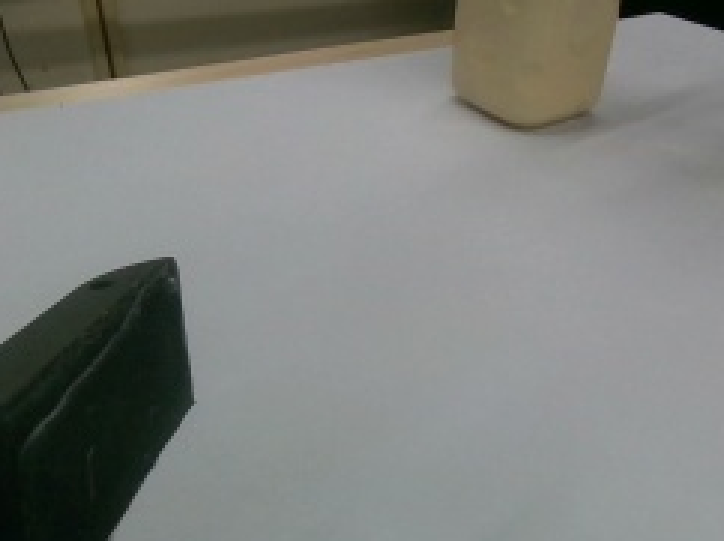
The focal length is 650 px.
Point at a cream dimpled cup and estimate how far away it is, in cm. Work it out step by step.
Pixel: (540, 19)
Edge pixels: (455, 19), (613, 31)
Apparent size = √((613 - 455)² + (31 - 19)²) = 158 px
True size ≈ 9.7 cm
Depth = focal length · true size / apparent size = 650 · 9.7 / 158 = 39.9 cm
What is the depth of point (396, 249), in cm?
28.6
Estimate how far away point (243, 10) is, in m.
1.570
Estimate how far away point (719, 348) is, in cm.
24.5
